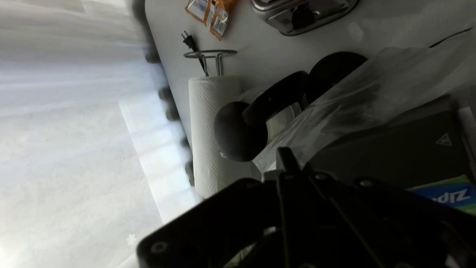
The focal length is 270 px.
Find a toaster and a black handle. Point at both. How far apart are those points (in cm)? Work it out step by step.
Toaster: pixel (295, 16), depth ≈ 44.9 cm
Black handle: pixel (286, 91), depth ≈ 48.5 cm
Offset across the image ≈ 11.9 cm
Depth offset = 48.5 - 44.9 = 3.6 cm
Distance = √(offset across the image² + depth offset²) = √(11.9² + 3.6²) = 12.4 cm
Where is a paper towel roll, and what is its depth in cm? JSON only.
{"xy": [214, 90], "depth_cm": 61.7}
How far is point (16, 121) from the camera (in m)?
0.50
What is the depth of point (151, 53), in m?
0.81
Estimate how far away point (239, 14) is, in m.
0.65
